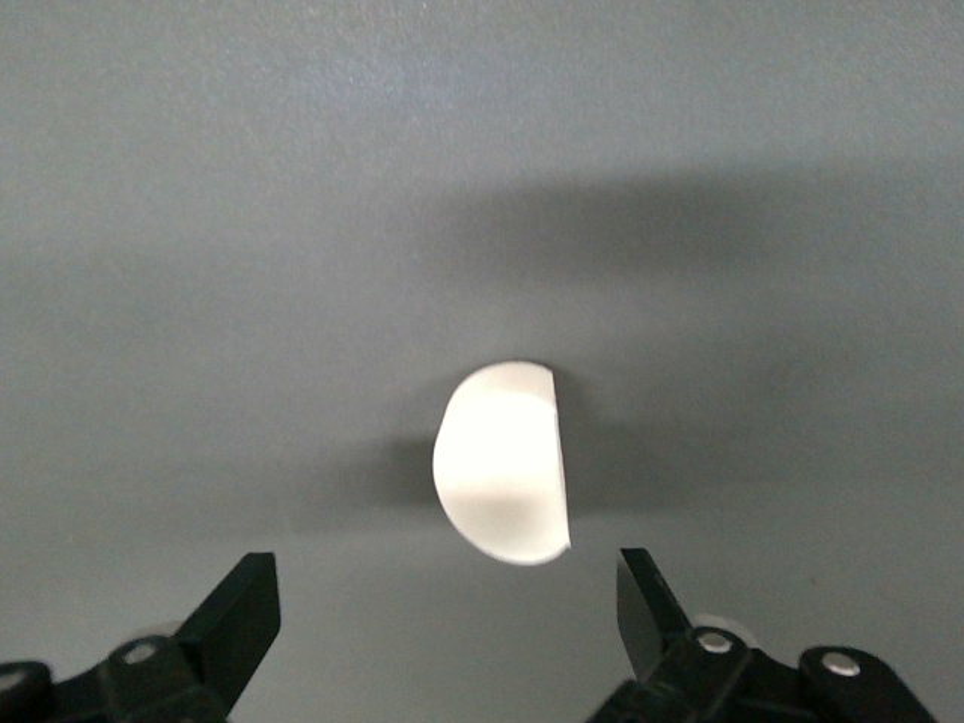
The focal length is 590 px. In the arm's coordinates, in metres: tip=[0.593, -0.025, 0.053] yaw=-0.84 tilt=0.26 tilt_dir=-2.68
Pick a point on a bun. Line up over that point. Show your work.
Bun: pixel (503, 464)
Going straight down, the gripper lands at: (462, 521)
Error right in the image ≈ 0.014 m
Error up in the image ≈ 0.020 m
Image right, in the arm's axes = (cos(yaw), sin(yaw)) = (cos(-0.84), sin(-0.84)) = (0.667, -0.745)
Image up, in the arm's axes = (-sin(yaw), cos(yaw)) = (0.745, 0.667)
Move = error right × image right + error up × image up = 0.014 × (0.667, -0.745) + 0.020 × (0.745, 0.667) = (0.024, 0.003) m
Goal = tip + move = (0.593, -0.025) + (0.024, 0.003) = (0.617, -0.022) m
Length of the move = √(0.024² + 0.003²) = 0.024 m
Lined up to begin with (within 0.02 m)? 0.024 ≥ 0.02, so no
